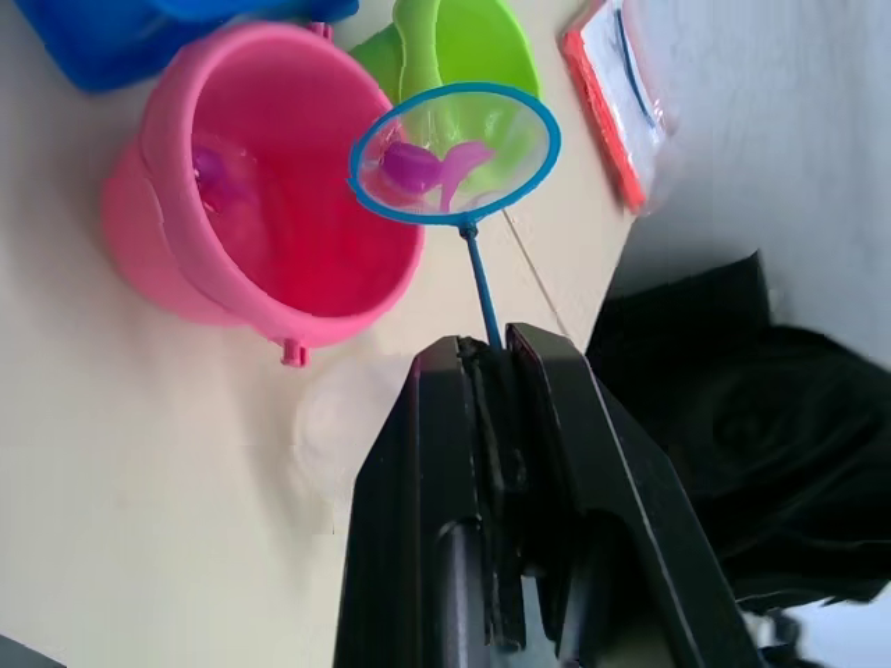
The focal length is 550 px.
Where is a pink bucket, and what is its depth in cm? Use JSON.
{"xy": [280, 253], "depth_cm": 26.0}
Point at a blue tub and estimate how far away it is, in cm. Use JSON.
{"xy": [109, 45], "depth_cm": 20.1}
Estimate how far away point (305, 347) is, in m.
0.20
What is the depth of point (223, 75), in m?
0.20
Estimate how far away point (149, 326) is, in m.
0.22
